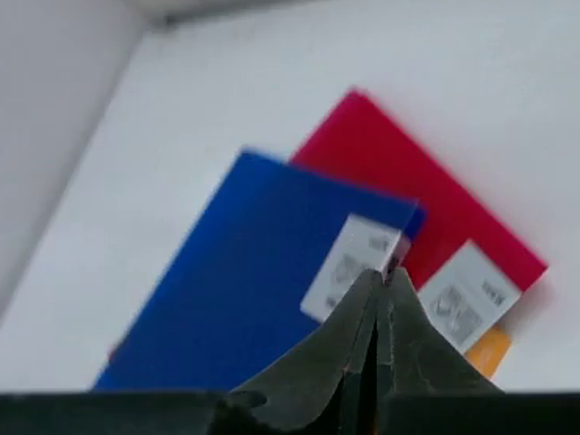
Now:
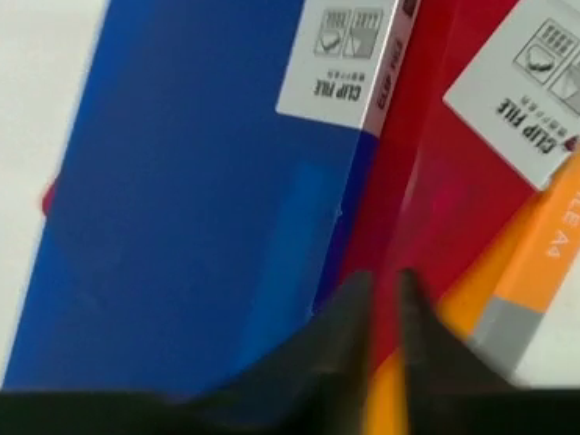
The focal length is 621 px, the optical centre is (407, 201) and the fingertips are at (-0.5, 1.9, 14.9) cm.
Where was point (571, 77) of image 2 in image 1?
[458, 319]
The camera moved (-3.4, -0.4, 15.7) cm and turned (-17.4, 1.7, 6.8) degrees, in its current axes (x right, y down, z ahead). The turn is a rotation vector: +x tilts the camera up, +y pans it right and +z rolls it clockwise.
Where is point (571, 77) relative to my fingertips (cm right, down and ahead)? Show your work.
In image 1: (458, 319)
Lens distortion: small
With the camera's turn undone = (458, 319) rotated by (17.4, -1.7, -6.8) degrees = (441, 123)
Disparity in x = 441 - 571 = -130 px
Pixels from centre = 441 - 407 = 34 px
Depth = (focal length · move right - pixels from centre · move ahead) / disparity = (621 · (-3.4) - 34 · 15.7) / (-130) = (-2111.4 - 533.8) / (-130) = -2645.2 / (-130) = 20.3 cm
Right of the camera = (x - centre x) · depth / focal length = (571 - 407) · 20.3 / 621 = 5.4 cm
Down from the camera = (y - centre y) · depth / focal length = (77 - 201) · 20.3 / 621 = -4.1 cm
Offset = (right, down, depth) - fingertips = (5.4, -4.1, 20.3) - (-0.5, 1.9, 14.9) = (5.9, -6.0, 5.4) cm
Would closing now pinch that exact spot? no
